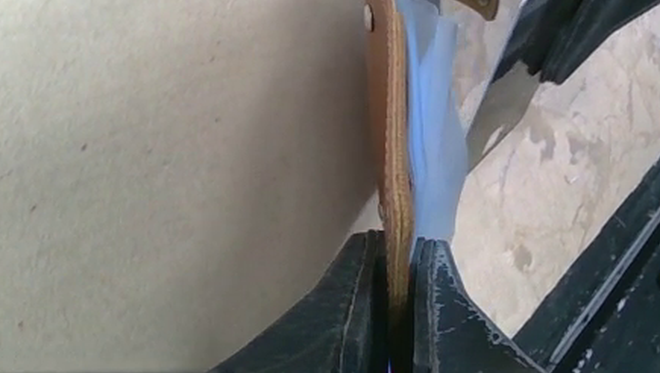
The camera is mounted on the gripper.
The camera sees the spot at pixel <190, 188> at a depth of 200 mm.
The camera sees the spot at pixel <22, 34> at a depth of 179 mm.
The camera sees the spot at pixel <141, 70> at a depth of 196 mm.
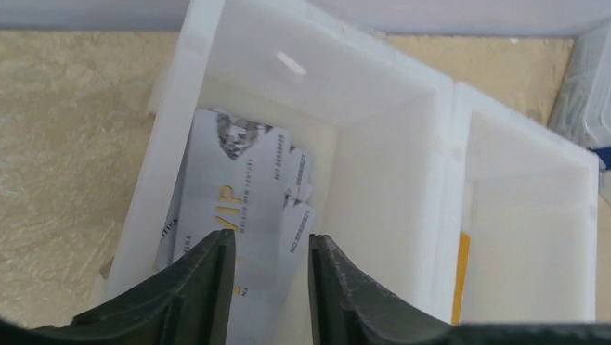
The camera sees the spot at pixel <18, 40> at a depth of 166 mm.
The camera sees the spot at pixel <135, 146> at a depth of 185 mm.
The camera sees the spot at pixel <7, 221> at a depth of 157 mm.
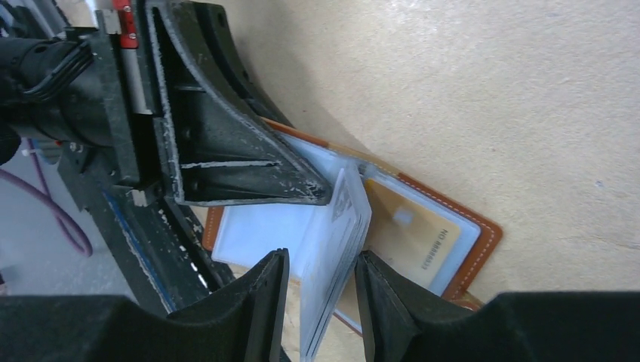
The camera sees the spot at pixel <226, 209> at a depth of 196 mm.
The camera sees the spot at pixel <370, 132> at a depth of 182 mm.
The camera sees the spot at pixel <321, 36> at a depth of 187 mm.
